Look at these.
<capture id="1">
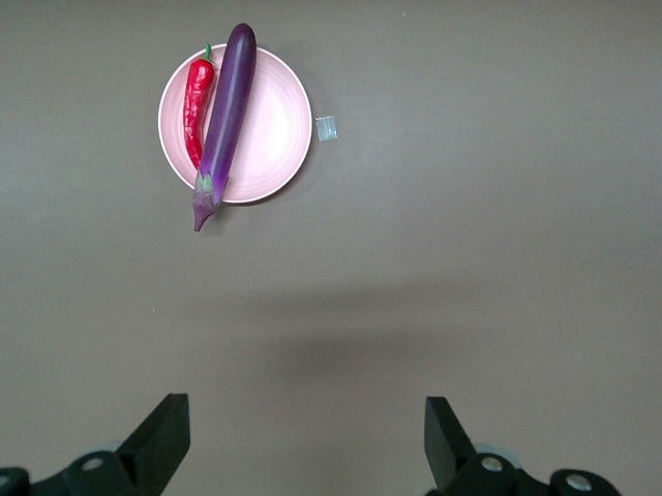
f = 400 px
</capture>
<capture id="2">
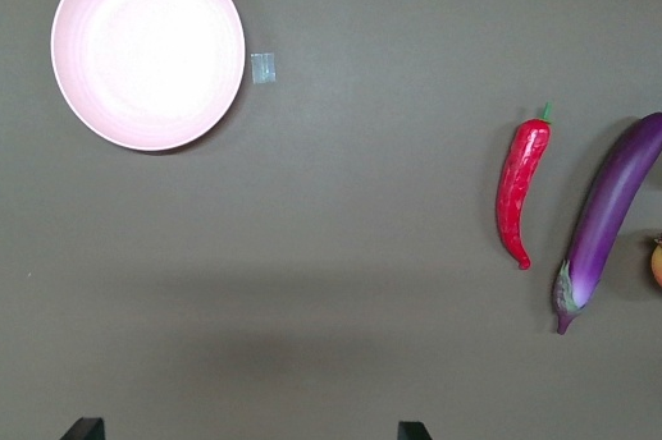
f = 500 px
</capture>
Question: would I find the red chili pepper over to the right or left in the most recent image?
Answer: Right

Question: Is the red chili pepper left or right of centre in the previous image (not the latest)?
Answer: Left

